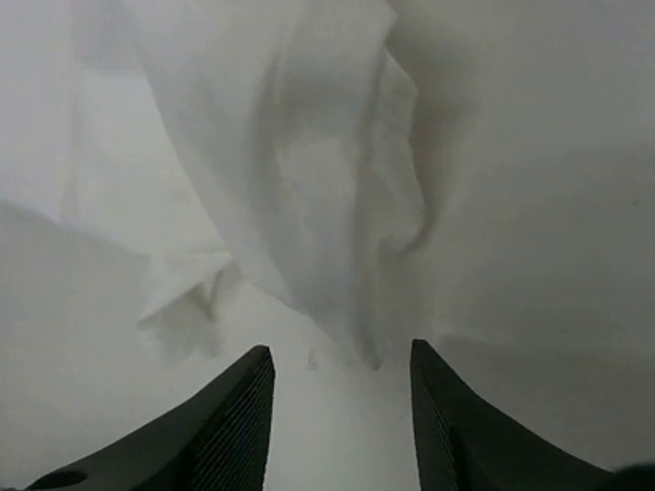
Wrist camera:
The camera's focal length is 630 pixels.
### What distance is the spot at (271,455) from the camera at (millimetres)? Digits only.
218

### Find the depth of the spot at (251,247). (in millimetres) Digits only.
145

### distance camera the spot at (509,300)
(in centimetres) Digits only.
14.1

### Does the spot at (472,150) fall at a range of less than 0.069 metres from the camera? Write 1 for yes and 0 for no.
0

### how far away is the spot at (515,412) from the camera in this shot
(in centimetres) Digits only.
14.7

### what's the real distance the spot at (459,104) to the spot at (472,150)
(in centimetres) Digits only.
1.0

